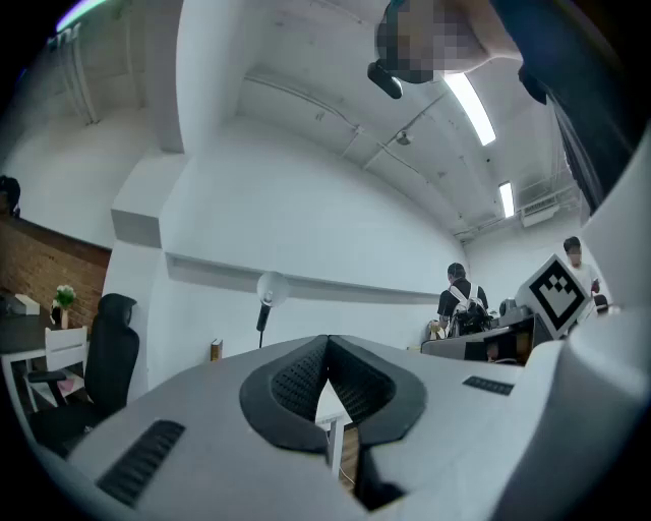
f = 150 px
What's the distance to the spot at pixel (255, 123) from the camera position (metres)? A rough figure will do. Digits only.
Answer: 1.27
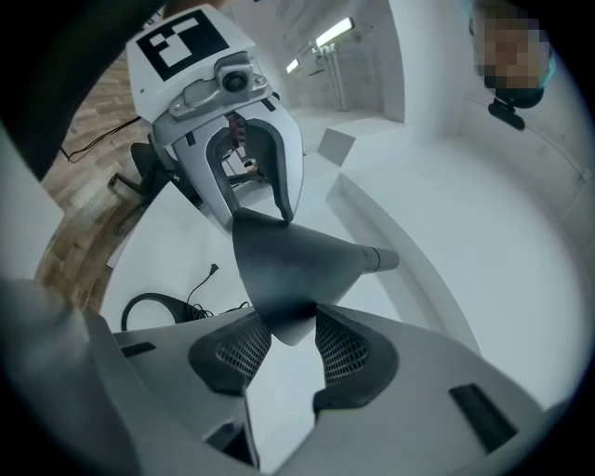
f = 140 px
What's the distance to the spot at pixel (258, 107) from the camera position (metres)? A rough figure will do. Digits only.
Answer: 0.09
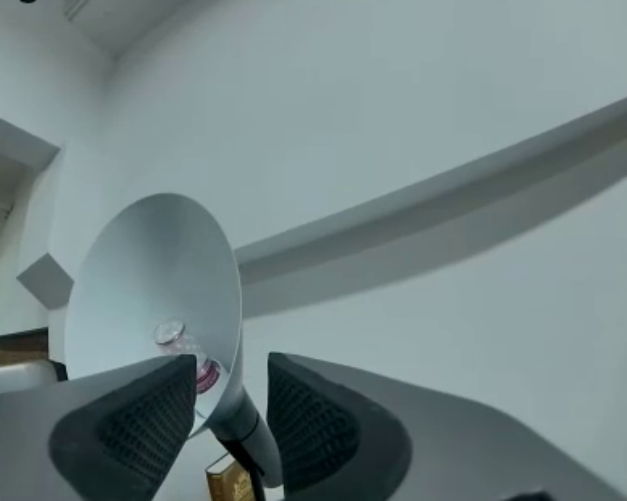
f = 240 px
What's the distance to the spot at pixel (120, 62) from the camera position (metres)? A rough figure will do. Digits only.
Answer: 0.98
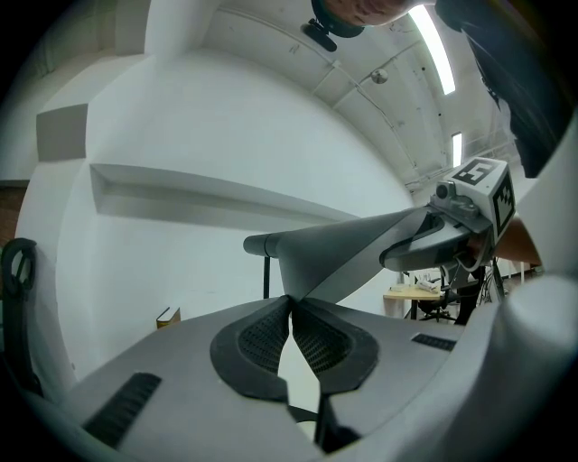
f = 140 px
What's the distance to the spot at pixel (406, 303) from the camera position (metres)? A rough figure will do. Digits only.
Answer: 1.82
